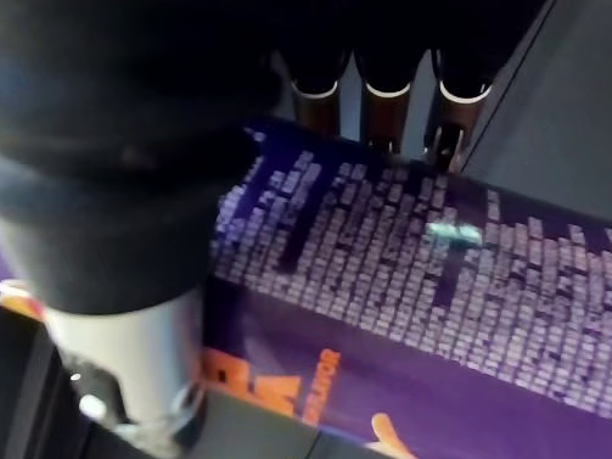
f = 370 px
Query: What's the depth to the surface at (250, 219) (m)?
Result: Roughly 0.092 metres from the viewpoint.
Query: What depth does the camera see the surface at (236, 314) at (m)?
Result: 0.087 metres or so.
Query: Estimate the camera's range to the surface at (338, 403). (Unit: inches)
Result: Somewhere near 3.4 inches.
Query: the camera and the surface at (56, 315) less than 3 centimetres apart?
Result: No.
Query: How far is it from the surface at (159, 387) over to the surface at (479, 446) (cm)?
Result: About 7.0 centimetres.
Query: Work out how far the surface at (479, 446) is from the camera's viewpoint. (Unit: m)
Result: The surface at (479, 446) sits about 0.080 metres away.
